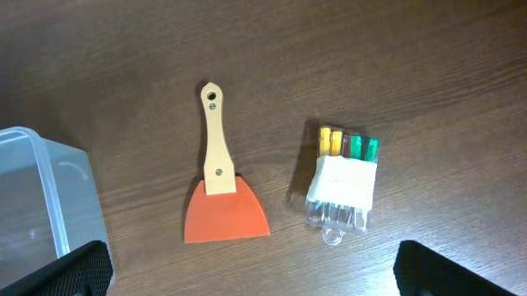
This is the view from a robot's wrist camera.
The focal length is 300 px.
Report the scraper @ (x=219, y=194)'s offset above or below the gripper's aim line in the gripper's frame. 11.6 cm down
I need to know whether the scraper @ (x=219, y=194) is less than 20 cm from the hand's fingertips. nope
